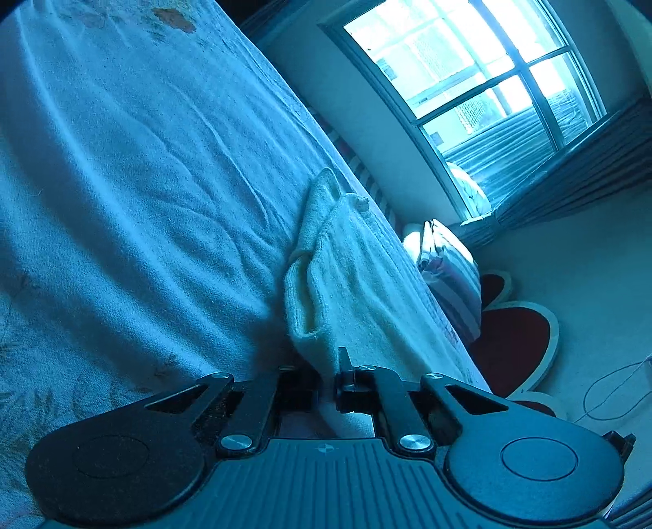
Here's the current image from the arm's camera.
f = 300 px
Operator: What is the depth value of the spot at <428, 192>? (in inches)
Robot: 71.7 inches.
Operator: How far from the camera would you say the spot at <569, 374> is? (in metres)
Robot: 1.048 metres.
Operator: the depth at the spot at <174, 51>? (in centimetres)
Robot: 17.4 centimetres.
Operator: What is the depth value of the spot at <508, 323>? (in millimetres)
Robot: 1488 millimetres.
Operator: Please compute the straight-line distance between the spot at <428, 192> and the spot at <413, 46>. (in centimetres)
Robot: 99.5 centimetres.
